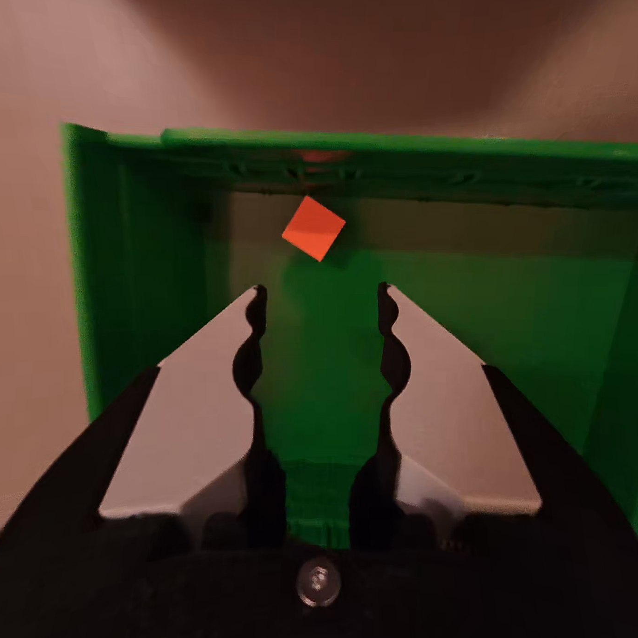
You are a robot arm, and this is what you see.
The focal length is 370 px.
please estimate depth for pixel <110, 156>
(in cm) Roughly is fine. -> The camera is 14cm from pixel <110, 156>.
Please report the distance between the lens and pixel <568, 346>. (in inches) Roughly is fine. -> Depth: 9in.
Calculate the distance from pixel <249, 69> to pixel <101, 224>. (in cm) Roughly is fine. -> About 13cm.
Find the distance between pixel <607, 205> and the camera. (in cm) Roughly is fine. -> It's 21cm away.
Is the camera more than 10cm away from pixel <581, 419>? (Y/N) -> Y
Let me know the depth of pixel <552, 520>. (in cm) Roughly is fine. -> Its depth is about 6cm.
